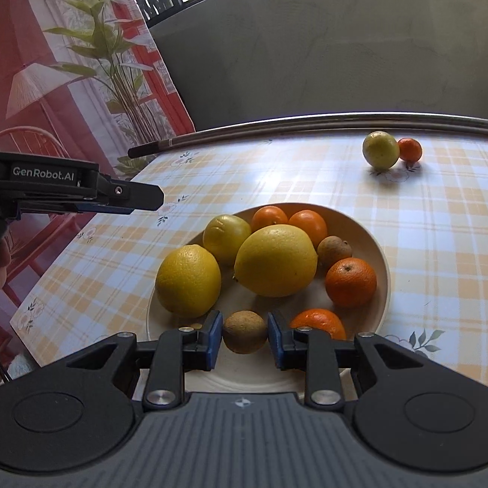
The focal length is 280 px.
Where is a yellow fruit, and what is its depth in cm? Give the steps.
Pixel: (277, 261)
Edge pixels: (235, 260), (317, 260)
Apparent size = 317 - 235 = 82 px
True size ~ 5.9 cm
Depth = focal length * true size / apparent size = 280 * 5.9 / 82 = 20.1 cm
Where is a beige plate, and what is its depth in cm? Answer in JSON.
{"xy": [252, 373], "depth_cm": 18.5}
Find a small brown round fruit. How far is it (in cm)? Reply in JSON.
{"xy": [243, 331], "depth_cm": 12.7}
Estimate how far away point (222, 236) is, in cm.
24.2
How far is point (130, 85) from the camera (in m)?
0.807
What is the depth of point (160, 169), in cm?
55.2
